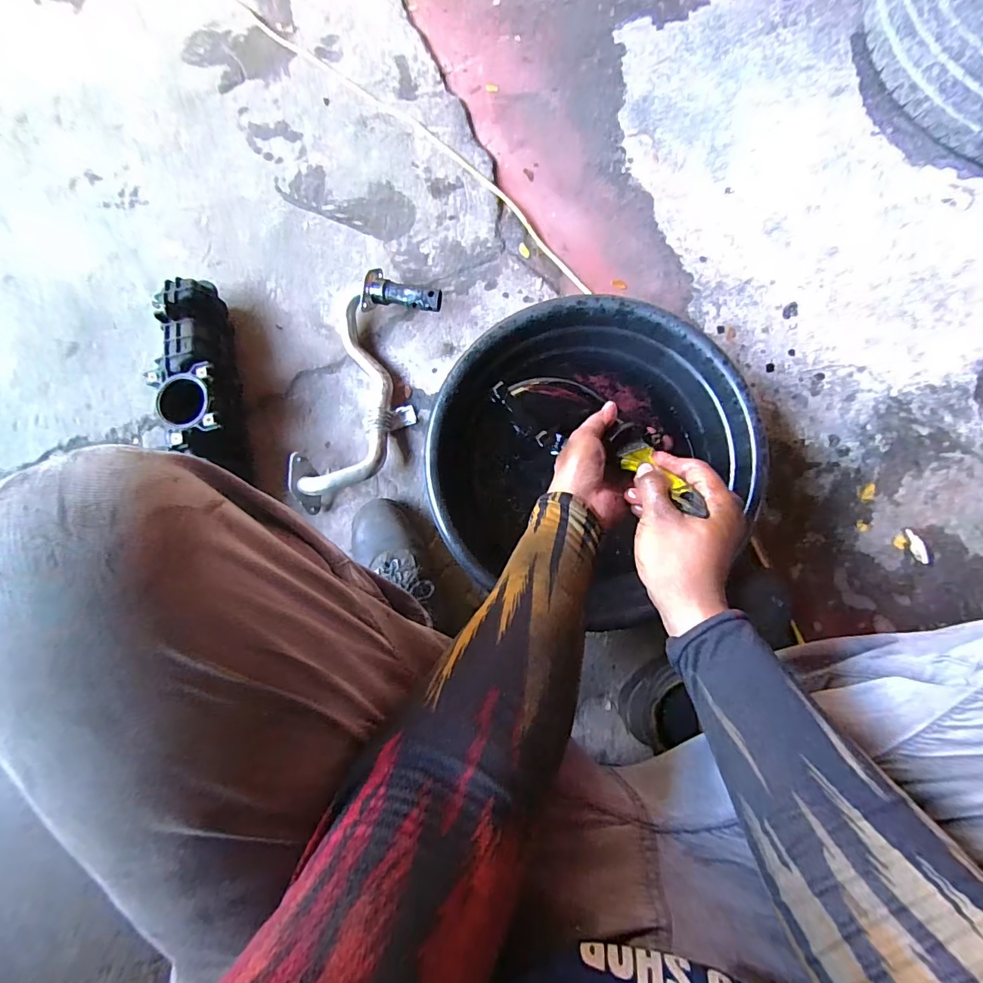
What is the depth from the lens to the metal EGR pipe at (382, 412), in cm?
66.2
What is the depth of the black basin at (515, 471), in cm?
59.6
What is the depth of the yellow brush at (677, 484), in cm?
39.0
